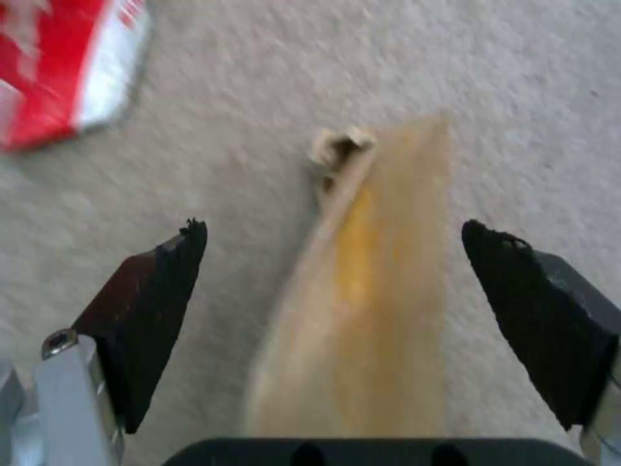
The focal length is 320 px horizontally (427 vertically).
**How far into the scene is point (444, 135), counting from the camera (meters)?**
0.226

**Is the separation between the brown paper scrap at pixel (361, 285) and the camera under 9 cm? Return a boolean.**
false

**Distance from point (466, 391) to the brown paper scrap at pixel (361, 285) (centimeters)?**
7.0

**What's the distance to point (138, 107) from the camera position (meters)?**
0.176

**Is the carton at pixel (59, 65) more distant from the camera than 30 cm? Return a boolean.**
false

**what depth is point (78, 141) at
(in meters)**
0.161

